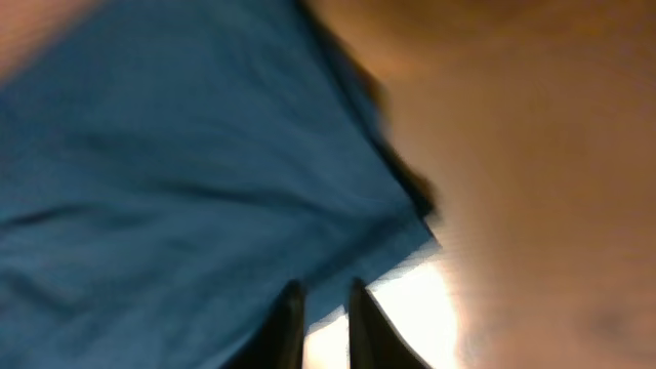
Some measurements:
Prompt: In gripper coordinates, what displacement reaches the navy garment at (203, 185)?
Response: Left by 94 mm, then down by 36 mm, then forward by 158 mm

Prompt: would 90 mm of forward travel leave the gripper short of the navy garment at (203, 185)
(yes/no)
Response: Yes

